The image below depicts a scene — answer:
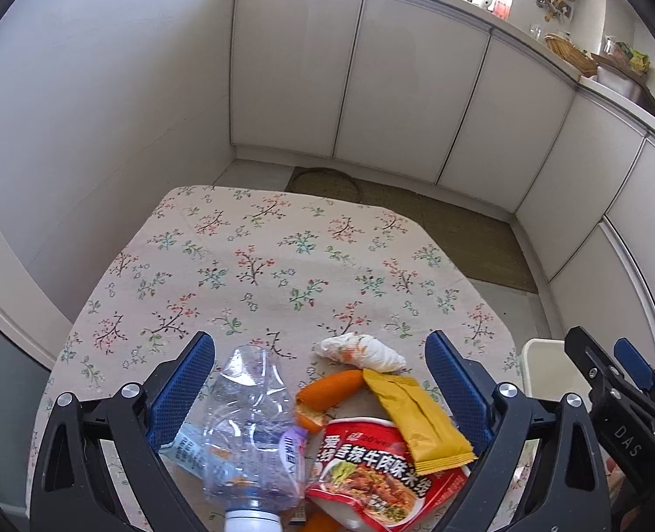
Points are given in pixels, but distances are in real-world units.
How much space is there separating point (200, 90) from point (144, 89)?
25.4 centimetres

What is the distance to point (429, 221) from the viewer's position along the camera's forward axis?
93.2 cm

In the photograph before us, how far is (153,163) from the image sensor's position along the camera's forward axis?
20.64 inches

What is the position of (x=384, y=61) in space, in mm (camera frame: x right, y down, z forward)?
(180, -630, 641)

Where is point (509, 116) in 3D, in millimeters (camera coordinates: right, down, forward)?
(640, -518, 671)

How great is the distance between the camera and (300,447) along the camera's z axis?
0.511 feet

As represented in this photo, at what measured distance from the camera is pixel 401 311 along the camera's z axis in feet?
1.11

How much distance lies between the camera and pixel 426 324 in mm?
332

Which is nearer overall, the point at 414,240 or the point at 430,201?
the point at 414,240

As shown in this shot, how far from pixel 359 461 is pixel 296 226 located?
0.32 m

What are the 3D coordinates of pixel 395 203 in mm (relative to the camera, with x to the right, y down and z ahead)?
(255, -231, 963)

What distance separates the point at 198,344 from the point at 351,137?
3.025ft

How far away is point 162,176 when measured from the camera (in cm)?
57.5

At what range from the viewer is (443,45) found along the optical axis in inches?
21.91

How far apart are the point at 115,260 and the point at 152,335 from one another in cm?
15.2

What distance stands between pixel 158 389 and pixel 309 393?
0.633ft

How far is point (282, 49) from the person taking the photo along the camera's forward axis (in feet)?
2.11

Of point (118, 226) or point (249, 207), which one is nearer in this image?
point (249, 207)

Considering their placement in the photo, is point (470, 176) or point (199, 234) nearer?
point (199, 234)

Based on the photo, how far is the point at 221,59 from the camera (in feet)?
2.05

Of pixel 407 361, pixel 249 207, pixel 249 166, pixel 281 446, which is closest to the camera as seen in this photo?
pixel 281 446

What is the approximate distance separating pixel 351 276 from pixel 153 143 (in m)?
0.56

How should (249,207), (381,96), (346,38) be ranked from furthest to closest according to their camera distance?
(381,96) → (346,38) → (249,207)
